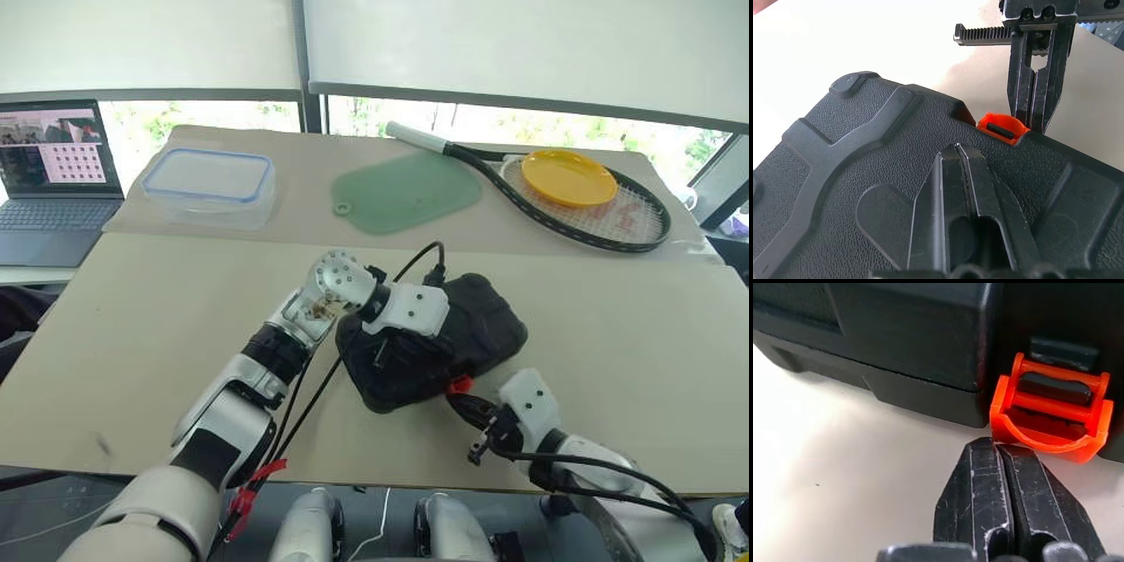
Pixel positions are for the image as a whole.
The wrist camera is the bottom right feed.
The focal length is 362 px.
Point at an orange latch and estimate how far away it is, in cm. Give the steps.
Position in the image: (1049, 409)
Edge pixels: (993, 395), (1110, 421)
Span in pixels = sqrt((1110 - 993)^2 + (421 - 395)^2) = 120 px
Physical span ≈ 2.9 cm
Distance from the camera = focal length * physical span / span in pixels = 362 * 2.9 / 120 = 8.7 cm
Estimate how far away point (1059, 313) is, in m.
0.080
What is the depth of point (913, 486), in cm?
11.7
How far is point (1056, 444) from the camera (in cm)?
9.3
